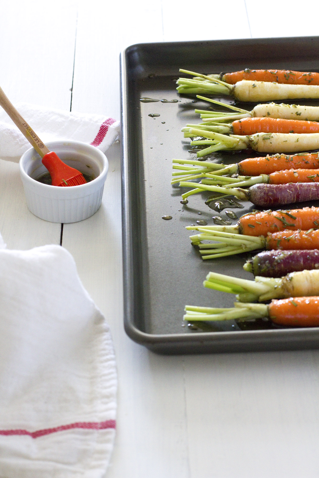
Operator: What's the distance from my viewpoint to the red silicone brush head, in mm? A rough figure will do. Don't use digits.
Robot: seven hundred fifteen millimetres
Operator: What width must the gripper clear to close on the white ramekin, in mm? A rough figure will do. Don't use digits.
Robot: eighty-nine millimetres
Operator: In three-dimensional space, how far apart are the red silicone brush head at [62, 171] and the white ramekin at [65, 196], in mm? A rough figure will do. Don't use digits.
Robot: thirty-two millimetres
